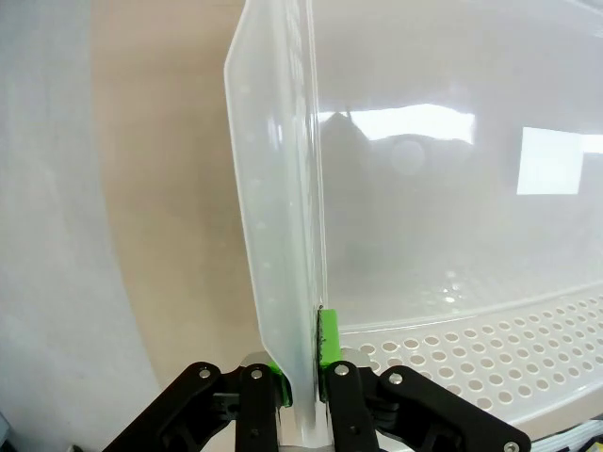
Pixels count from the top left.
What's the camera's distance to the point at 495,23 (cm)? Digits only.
12.2
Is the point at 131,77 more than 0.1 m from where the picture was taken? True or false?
true
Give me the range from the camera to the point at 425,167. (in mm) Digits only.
165
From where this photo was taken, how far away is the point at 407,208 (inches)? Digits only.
6.9
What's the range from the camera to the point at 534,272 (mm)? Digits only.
194
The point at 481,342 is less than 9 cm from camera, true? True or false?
false
